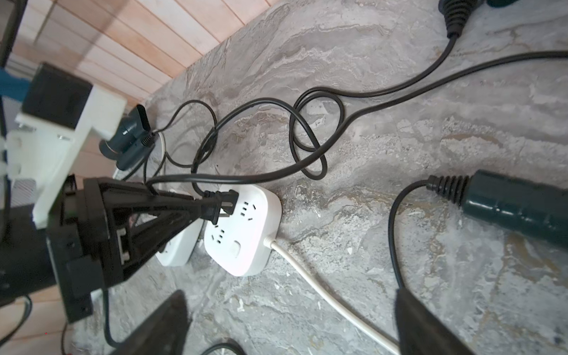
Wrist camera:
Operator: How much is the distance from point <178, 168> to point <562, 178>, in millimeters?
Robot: 514 mm
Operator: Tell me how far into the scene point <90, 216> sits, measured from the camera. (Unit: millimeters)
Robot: 152 mm
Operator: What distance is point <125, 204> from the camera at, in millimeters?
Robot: 174 mm
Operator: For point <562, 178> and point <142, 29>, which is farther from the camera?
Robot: Point <142, 29>
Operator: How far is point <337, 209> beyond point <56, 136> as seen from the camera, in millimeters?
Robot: 97 mm
